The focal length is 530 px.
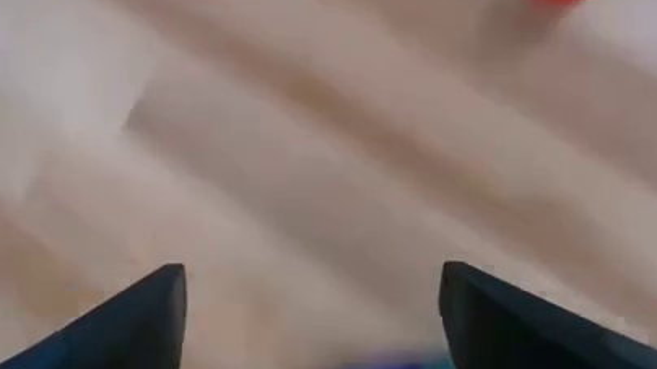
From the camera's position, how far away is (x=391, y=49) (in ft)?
0.655

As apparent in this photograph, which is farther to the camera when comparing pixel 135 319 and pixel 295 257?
pixel 295 257

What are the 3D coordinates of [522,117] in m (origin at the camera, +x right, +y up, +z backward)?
(0.068, 0.024, -0.197)

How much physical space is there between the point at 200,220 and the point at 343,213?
5.6 cm

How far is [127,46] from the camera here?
0.206 metres

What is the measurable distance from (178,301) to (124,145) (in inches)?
5.16

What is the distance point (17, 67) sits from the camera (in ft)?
0.685

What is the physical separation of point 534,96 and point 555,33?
0.91 inches

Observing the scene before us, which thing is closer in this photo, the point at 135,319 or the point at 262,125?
the point at 135,319

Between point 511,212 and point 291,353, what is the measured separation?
0.097 m

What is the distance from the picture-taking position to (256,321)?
0.203 metres

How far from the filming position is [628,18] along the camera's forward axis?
0.195 meters

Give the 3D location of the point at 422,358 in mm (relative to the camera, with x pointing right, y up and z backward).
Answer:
(34, -65, -199)

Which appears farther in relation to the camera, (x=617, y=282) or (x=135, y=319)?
(x=617, y=282)

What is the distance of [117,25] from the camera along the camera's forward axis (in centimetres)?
20.6

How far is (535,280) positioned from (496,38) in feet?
0.289

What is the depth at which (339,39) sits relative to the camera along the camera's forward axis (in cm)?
20.1

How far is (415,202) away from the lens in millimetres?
199

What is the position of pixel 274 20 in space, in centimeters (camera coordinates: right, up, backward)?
(-2.1, 6.3, -20.2)

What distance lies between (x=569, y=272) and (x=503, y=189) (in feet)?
0.122

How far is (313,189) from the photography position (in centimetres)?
20.1
